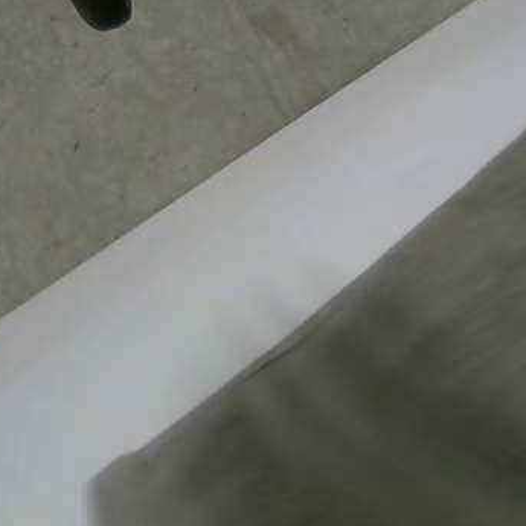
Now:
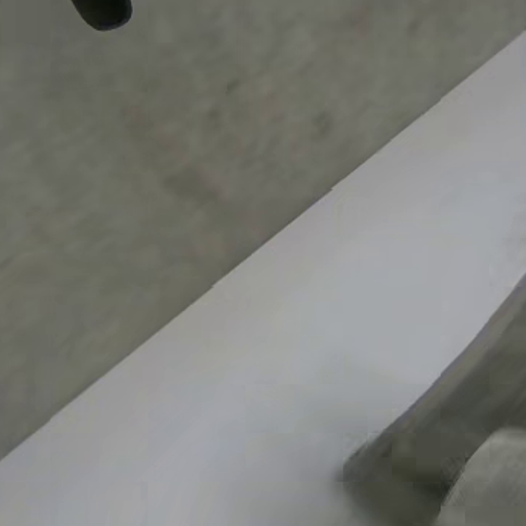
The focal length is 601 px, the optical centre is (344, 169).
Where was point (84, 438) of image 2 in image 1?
[176, 238]
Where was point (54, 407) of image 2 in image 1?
[143, 216]
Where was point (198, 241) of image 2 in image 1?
[279, 81]
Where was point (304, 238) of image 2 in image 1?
[382, 85]
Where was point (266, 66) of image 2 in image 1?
out of view
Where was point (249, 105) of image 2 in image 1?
out of view
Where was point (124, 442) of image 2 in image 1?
[216, 240]
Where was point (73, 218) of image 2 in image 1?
[166, 44]
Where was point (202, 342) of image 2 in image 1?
[283, 167]
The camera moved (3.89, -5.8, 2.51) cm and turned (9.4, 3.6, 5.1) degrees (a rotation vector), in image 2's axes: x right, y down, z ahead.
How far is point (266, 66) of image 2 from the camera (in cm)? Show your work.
Match in image 1: out of view, so can't triangulate
Depth by eye ≈ 70.3 cm
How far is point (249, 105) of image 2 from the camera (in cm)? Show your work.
Match in image 1: out of view, so can't triangulate
Depth by eye ≈ 68.9 cm
